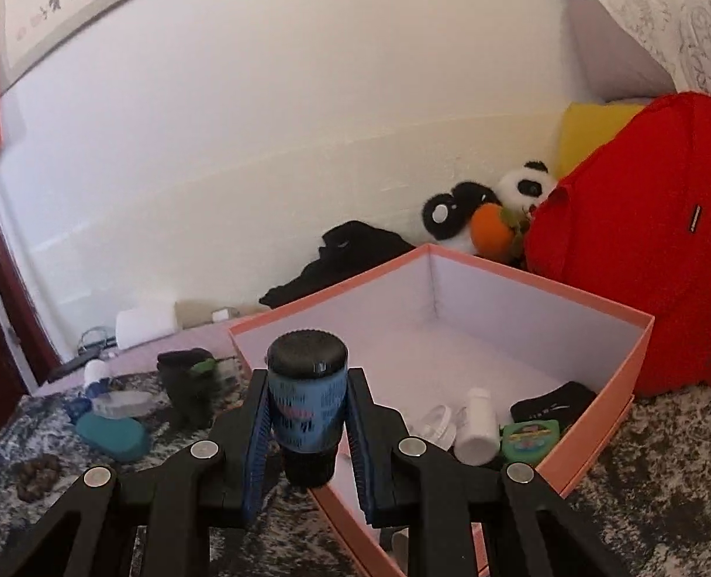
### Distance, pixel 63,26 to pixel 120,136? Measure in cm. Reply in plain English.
The vector from pixel 63,26 to pixel 120,136 has a length of 40 cm.

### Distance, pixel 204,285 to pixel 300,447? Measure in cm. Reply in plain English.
The vector from pixel 204,285 to pixel 300,447 has a length of 78 cm.

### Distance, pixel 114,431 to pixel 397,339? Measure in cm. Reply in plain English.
The vector from pixel 114,431 to pixel 397,339 has a length of 44 cm.

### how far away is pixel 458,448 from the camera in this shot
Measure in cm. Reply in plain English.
The camera sees pixel 458,448 at a depth of 30 cm.

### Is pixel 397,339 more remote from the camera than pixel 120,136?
no

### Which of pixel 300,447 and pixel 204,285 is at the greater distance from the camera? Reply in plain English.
Of the two, pixel 300,447 and pixel 204,285, the farther is pixel 204,285.

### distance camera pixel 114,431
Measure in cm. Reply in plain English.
The z-distance from the camera to pixel 114,431 is 39 cm.

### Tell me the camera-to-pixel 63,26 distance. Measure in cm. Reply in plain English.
From the viewpoint of this photo, pixel 63,26 is 49 cm away.

